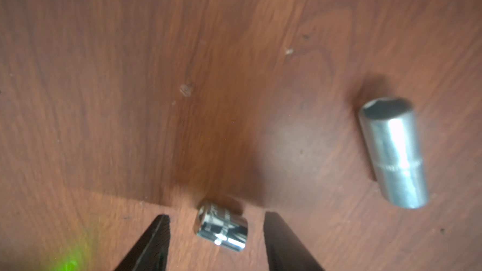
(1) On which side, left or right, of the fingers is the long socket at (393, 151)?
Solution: right
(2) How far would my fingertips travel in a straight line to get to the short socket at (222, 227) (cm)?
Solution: 0.5 cm
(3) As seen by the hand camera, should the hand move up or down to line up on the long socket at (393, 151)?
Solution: up
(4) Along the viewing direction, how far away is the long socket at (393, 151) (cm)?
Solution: 7.4 cm
